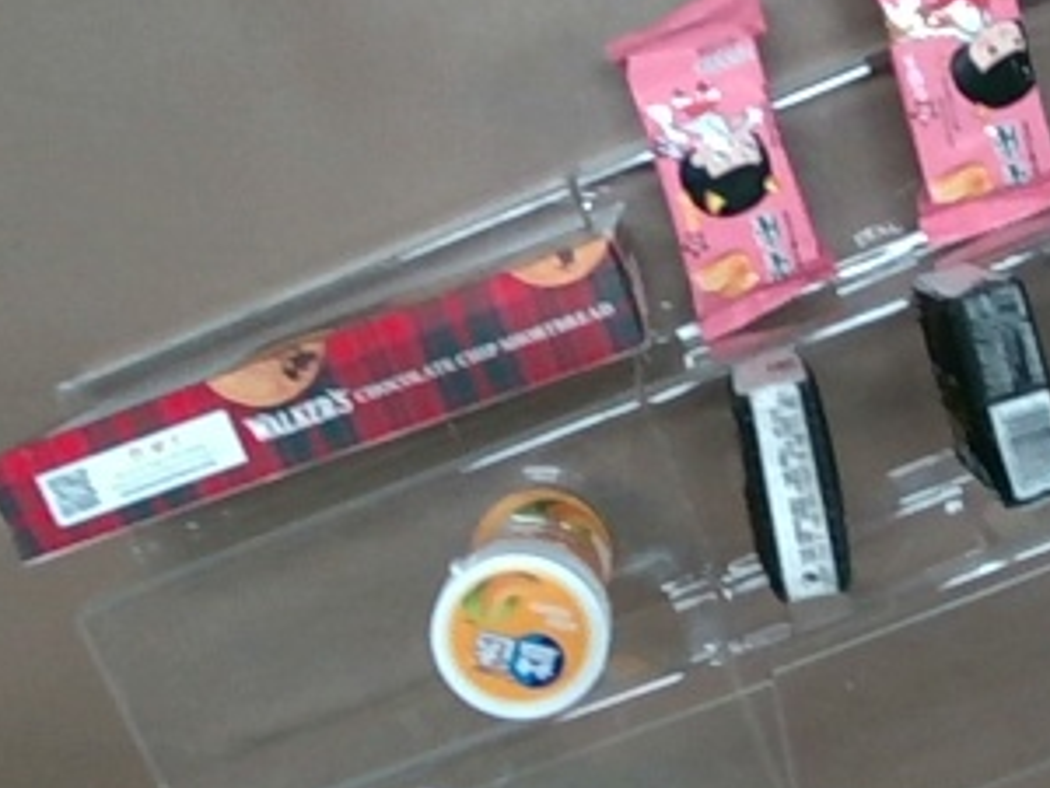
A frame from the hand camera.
Q1. To grasp the biscuit box near column 316, row 404, what opening width is needed?
A1. ~42 mm

Q2. Estimate how far from the lens the biscuit box near column 316, row 404 is.
A2. ~466 mm

Q3. what length is the biscuit box near column 316, row 404
A3. ~240 mm

